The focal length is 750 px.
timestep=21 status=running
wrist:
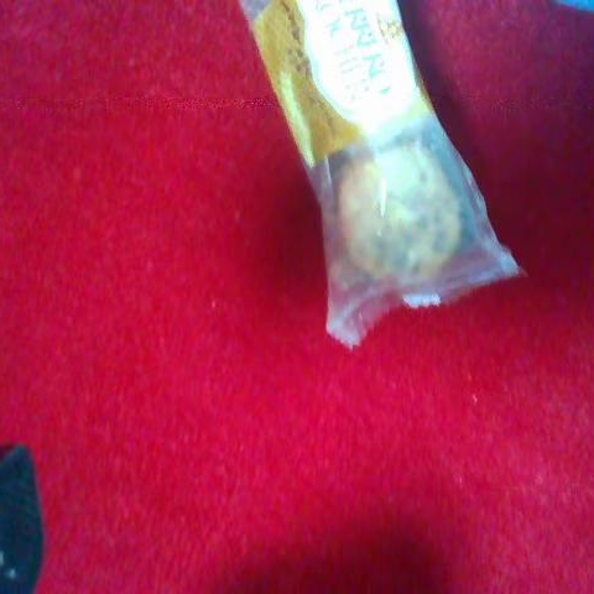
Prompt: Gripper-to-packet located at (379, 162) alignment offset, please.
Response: right 0.9 centimeters, up 3.5 centimeters

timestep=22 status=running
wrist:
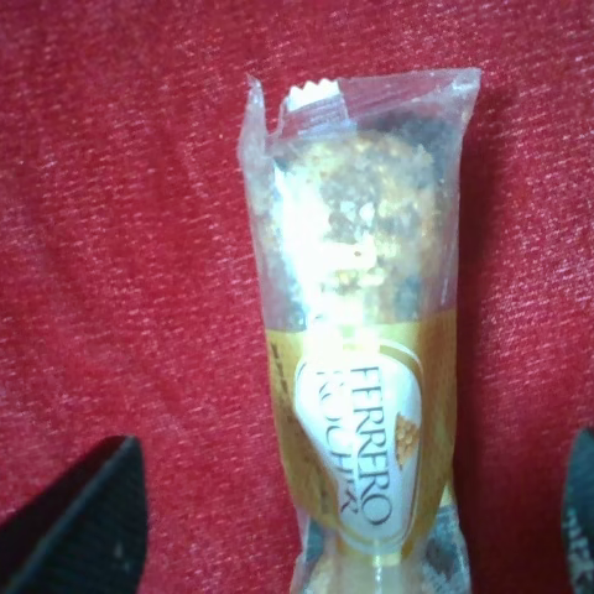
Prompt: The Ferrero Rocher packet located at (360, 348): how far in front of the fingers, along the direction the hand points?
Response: 1.8 centimeters

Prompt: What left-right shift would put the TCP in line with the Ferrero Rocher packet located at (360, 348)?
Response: right 0.2 centimeters

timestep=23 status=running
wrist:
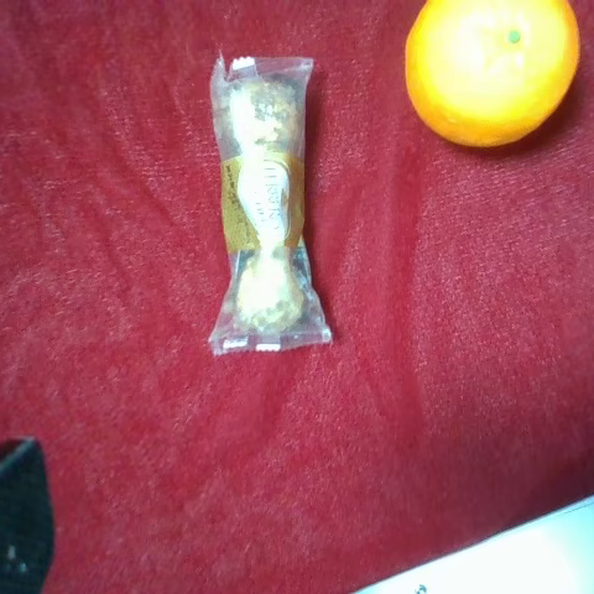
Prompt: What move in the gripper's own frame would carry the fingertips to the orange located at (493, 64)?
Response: right 6.5 centimeters, up 4.3 centimeters, forward 22.4 centimeters

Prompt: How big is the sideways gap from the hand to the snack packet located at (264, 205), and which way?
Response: left 3.1 centimeters

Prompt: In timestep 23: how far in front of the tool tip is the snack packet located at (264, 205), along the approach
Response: 21.7 centimeters

